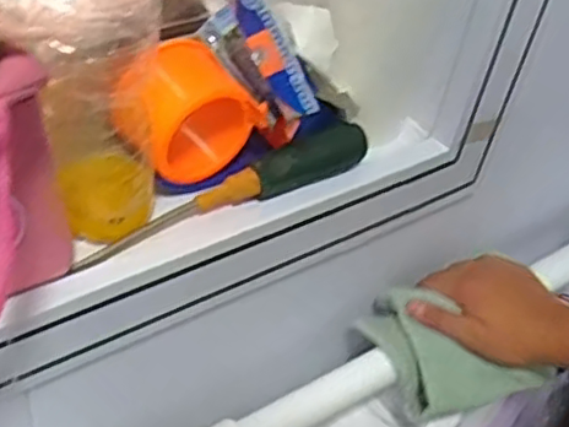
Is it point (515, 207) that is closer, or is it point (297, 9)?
point (297, 9)

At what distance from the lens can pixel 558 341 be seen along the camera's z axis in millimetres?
562

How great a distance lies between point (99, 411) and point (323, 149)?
0.958ft

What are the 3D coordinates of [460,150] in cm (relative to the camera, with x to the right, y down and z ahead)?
(12.9, -4.6, 57.2)

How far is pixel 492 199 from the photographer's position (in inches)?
43.99

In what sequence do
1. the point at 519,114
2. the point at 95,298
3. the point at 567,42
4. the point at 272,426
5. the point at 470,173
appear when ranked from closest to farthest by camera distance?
the point at 95,298, the point at 272,426, the point at 470,173, the point at 567,42, the point at 519,114

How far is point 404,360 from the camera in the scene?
60.1 cm

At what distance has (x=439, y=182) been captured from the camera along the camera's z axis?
22.94 inches

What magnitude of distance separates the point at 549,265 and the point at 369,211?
31.7cm

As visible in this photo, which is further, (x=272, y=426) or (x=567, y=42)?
(x=567, y=42)

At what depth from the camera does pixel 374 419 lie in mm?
642

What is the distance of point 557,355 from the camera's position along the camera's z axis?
1.863 feet

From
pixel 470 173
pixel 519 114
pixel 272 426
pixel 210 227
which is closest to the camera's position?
pixel 210 227

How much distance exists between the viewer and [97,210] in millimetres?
446

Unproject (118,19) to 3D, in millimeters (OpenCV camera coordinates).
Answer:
(-90, -104, 402)

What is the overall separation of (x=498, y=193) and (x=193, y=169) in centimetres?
72.7

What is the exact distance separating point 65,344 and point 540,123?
0.772 metres

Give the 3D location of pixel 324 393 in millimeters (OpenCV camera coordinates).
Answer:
(30, 138, 573)

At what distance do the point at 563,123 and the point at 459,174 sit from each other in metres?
0.489

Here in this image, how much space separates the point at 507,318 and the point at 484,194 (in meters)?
0.550

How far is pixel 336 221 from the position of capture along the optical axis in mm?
548

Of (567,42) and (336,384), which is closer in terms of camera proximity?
(336,384)

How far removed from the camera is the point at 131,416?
0.627 meters
